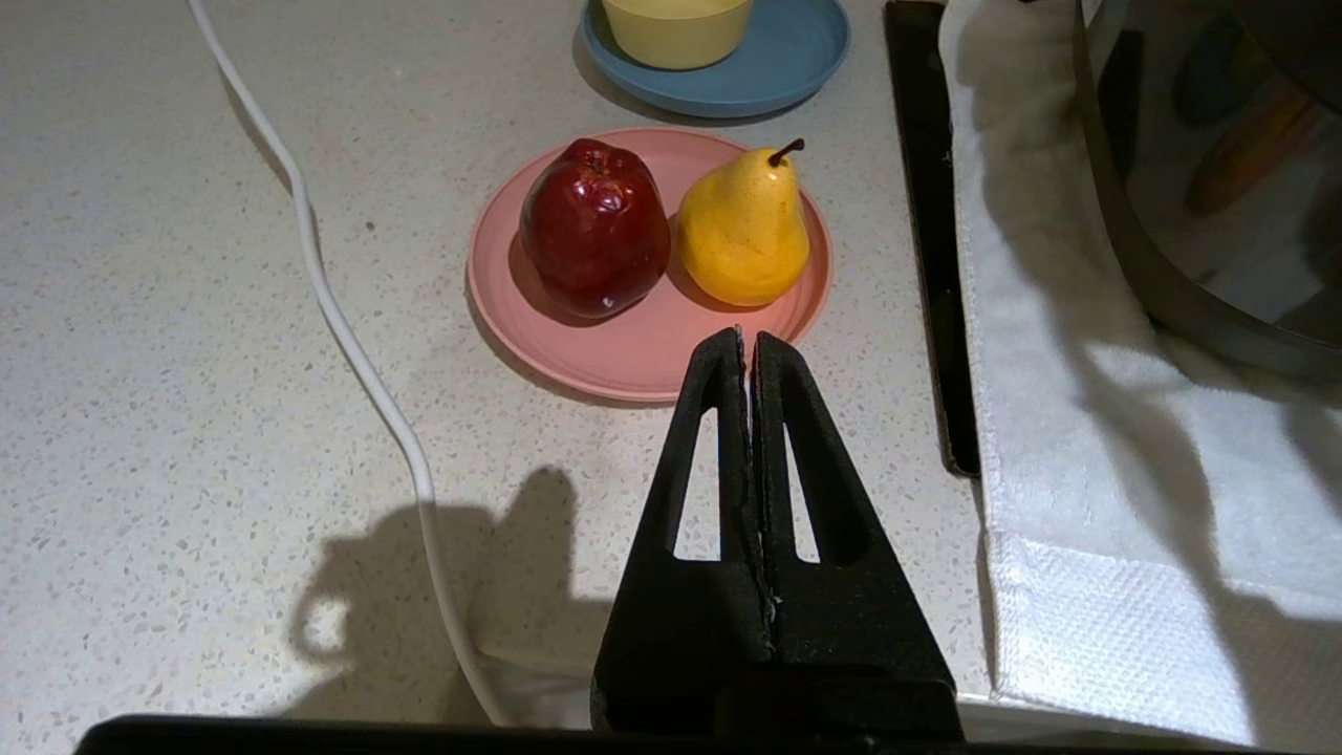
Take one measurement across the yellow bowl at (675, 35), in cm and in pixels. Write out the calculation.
Real size ≈ 9.3 cm
Edge pixels: (613, 35), (743, 35)
Size in the image = 743 - 613 = 130 px
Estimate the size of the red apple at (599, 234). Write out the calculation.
Real size ≈ 7.9 cm
Edge pixels: (557, 157), (636, 301)
Size in the image = sqrt((636 - 557)^2 + (301 - 157)^2) = 164 px
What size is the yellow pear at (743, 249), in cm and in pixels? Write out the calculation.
Real size ≈ 7.7 cm
Edge pixels: (739, 157), (747, 305)
Size in the image = sqrt((747 - 739)^2 + (305 - 157)^2) = 148 px
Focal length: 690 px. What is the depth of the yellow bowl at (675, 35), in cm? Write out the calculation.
Distance = focal length * real size / size in the image = 690 * 9.3 / 130 = 49.4 cm
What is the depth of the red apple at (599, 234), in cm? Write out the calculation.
Distance = focal length * real size / size in the image = 690 * 7.9 / 164 = 33.2 cm
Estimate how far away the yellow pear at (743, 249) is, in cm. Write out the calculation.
Distance = focal length * real size / size in the image = 690 * 7.7 / 148 = 35.9 cm
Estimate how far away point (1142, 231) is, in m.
0.351
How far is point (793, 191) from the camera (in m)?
0.326
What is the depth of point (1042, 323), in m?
0.384
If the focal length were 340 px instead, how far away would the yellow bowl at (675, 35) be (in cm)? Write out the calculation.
Distance = focal length * real size / size in the image = 340 * 9.3 / 130 = 24.3 cm
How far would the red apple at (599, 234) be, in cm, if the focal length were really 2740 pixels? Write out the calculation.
Distance = focal length * real size / size in the image = 2740 * 7.9 / 164 = 132.0 cm
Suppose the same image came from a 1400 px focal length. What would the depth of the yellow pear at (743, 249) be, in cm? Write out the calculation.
Distance = focal length * real size / size in the image = 1400 * 7.7 / 148 = 72.8 cm
